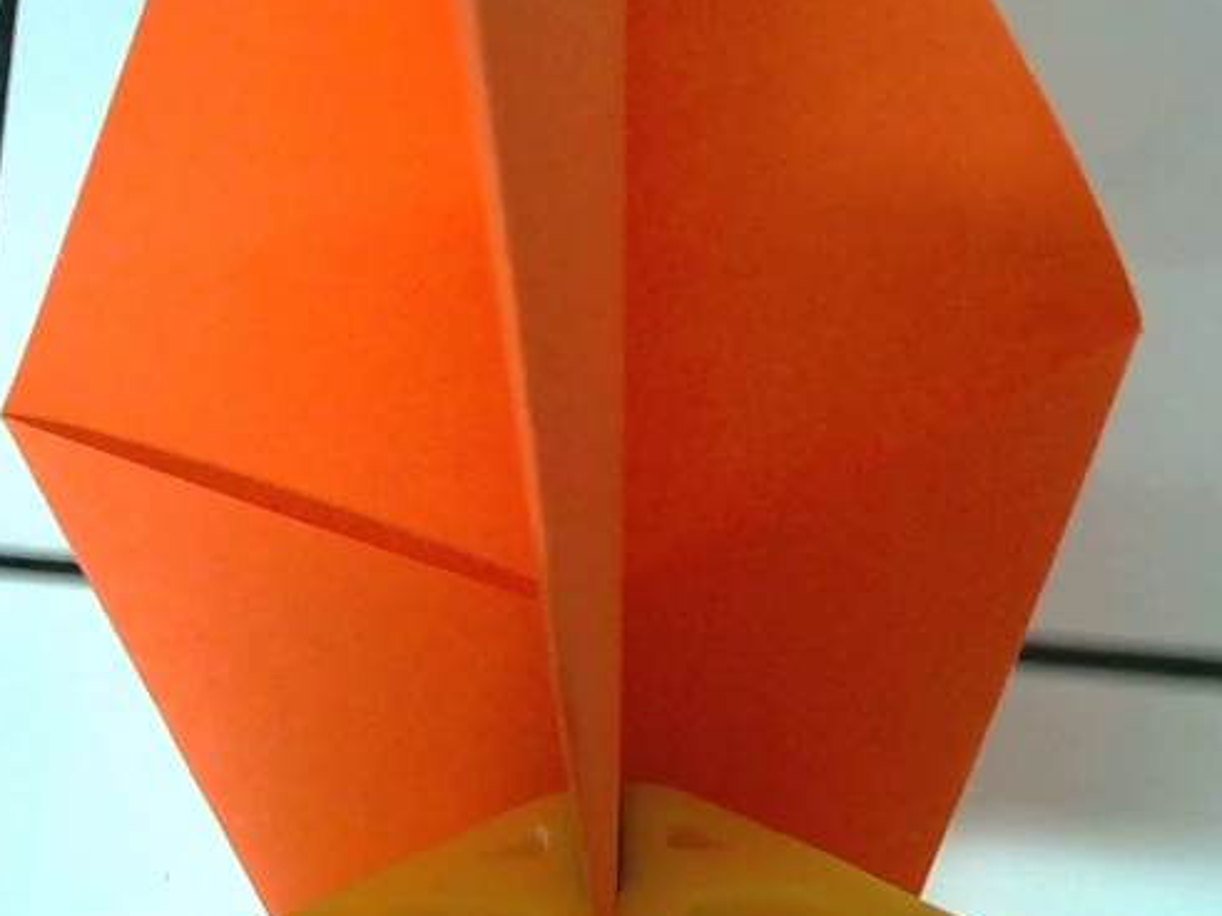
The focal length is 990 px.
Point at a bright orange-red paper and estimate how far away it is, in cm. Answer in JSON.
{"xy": [795, 275], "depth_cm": 8.6}
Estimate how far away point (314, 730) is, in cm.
9.1
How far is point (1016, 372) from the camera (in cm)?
8.7
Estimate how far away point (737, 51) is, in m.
0.09
